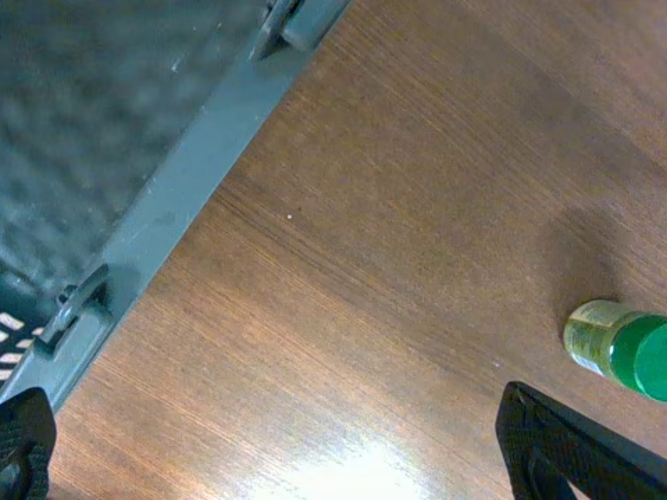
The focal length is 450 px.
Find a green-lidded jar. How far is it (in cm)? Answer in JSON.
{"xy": [641, 347], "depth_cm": 35.1}
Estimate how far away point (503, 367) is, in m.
0.434
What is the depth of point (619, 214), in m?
0.428
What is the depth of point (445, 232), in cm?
41.8
